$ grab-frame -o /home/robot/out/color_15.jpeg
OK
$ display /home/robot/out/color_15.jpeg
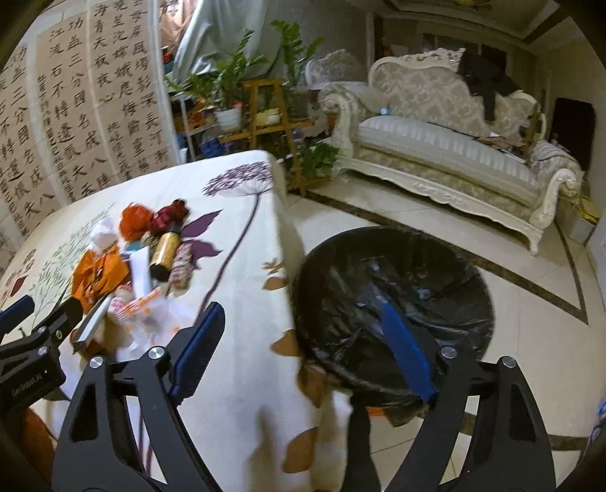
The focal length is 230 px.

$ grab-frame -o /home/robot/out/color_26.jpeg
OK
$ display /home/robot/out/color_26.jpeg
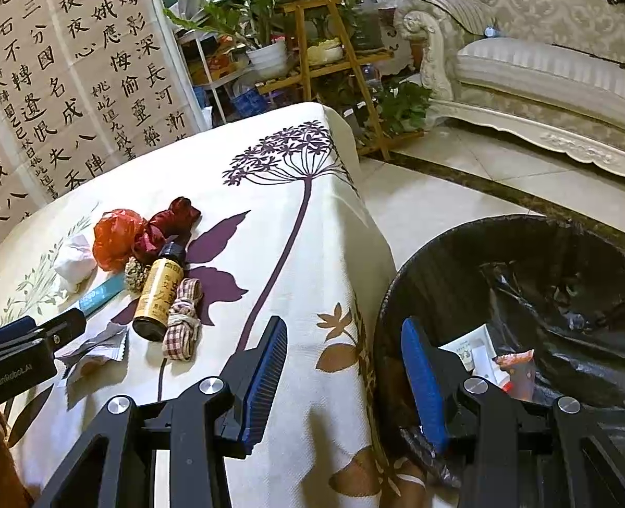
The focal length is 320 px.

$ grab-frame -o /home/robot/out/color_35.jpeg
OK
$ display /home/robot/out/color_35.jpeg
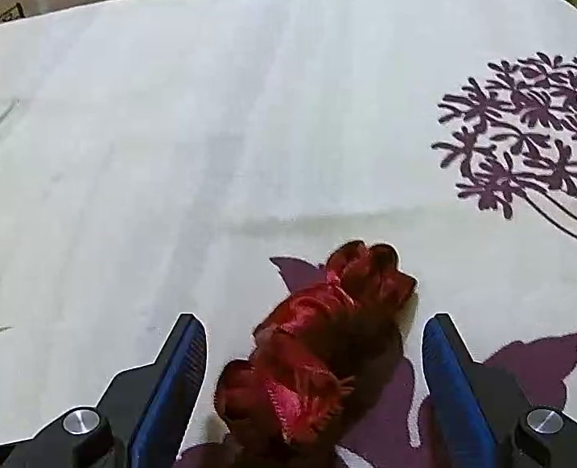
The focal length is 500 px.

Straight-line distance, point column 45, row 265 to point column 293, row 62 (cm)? I get 14.6 cm.
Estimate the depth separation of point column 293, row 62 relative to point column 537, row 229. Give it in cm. Around 7.7 cm, I think.
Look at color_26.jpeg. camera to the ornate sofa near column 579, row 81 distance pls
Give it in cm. I'd say 77.2 cm.
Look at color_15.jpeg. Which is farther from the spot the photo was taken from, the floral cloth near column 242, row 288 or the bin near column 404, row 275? The bin lies farther out.
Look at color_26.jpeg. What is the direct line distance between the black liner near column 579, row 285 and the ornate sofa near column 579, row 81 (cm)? That's roughly 112.9 cm.
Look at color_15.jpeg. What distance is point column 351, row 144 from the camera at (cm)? 149.8 cm or so.
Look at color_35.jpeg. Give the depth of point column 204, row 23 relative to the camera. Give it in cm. 26.7 cm or so.
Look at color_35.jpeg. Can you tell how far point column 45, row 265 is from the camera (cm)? The depth is 17.3 cm.
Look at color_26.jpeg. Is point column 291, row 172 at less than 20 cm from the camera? nope
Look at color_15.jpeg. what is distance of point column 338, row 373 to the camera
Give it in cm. Its depth is about 19.5 cm.
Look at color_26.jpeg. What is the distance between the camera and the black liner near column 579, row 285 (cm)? That's 25.3 cm.
